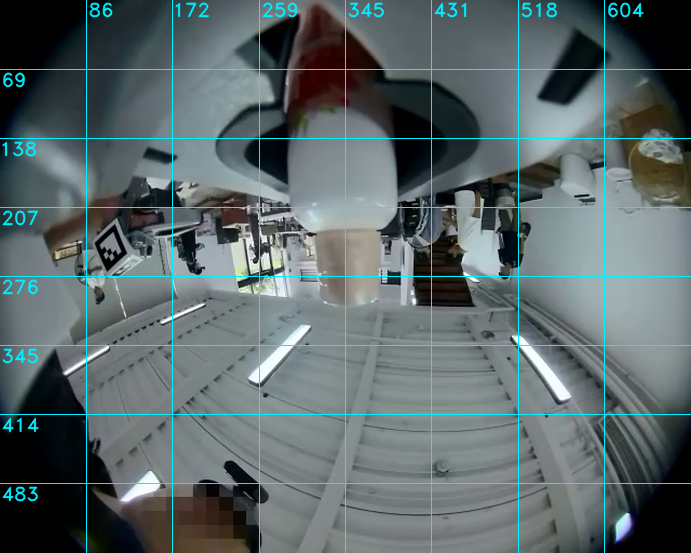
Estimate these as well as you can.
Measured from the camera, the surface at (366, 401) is 1.31 m away.
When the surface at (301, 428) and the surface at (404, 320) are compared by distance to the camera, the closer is the surface at (301, 428).
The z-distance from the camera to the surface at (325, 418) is 1.28 m.
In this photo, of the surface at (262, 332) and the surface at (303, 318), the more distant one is the surface at (303, 318).
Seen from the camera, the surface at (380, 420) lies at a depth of 1.23 m.
